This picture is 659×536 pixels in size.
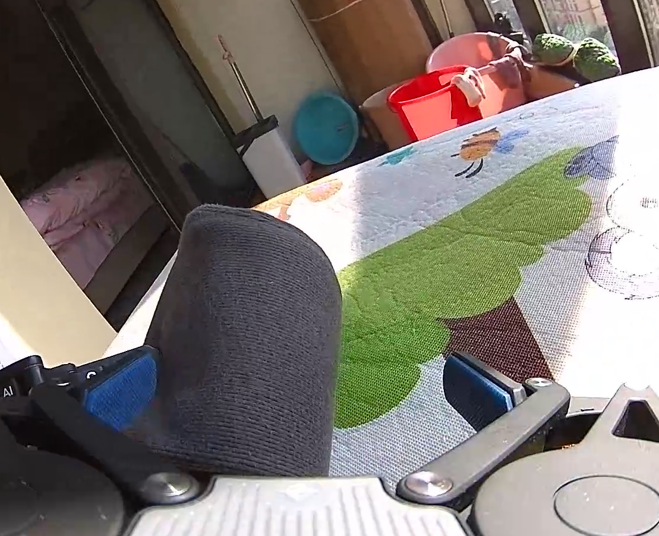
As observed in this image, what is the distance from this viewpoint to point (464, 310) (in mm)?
231

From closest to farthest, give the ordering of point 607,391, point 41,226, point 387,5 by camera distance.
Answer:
point 607,391 → point 41,226 → point 387,5

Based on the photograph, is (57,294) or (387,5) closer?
(57,294)

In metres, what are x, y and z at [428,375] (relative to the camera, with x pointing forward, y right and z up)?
(0.207, 0.048, -0.052)

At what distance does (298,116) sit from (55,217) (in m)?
1.264

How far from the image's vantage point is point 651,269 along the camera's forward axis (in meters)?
0.175

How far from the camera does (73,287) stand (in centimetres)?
89.2

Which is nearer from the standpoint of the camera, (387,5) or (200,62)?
(387,5)

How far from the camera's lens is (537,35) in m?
1.423

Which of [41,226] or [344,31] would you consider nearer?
[41,226]

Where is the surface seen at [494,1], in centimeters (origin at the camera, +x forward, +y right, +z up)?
(179.6, 83.2, 128.8)

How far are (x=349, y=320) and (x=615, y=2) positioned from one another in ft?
3.563

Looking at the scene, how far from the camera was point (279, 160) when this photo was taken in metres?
1.938

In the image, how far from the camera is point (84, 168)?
5.833 feet

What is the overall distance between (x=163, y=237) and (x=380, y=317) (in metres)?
2.238

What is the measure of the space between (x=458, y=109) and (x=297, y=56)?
1071 millimetres

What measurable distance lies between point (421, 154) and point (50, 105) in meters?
1.725

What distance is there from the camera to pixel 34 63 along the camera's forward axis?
1338 millimetres

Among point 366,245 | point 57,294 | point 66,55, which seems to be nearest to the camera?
point 366,245

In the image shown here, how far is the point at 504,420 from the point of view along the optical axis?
7.9 cm

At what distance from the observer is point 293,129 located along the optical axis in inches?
86.65

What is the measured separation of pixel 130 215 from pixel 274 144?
86.0cm

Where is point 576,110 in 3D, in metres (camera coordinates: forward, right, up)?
(0.317, 0.211, 0.129)
